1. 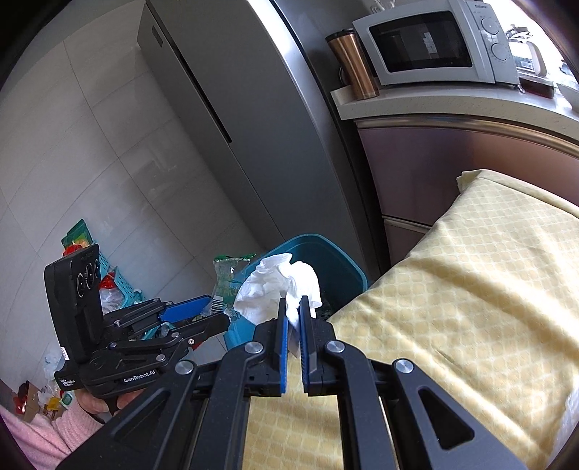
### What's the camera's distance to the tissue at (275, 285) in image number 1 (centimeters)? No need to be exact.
13

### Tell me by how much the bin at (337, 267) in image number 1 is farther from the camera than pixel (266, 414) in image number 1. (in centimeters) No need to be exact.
19

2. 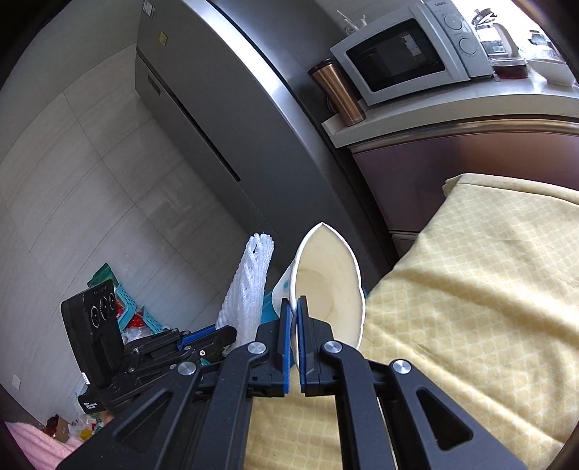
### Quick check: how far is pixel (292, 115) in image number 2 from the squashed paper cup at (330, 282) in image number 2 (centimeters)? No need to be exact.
51

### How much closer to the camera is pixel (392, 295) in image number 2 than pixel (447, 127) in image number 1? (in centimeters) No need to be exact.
12

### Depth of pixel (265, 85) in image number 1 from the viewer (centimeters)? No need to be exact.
47

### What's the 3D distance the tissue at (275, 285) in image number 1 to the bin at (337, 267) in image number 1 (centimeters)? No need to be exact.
21

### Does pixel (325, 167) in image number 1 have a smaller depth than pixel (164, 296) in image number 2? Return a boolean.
true

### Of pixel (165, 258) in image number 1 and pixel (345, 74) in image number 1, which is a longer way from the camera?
pixel (165, 258) in image number 1

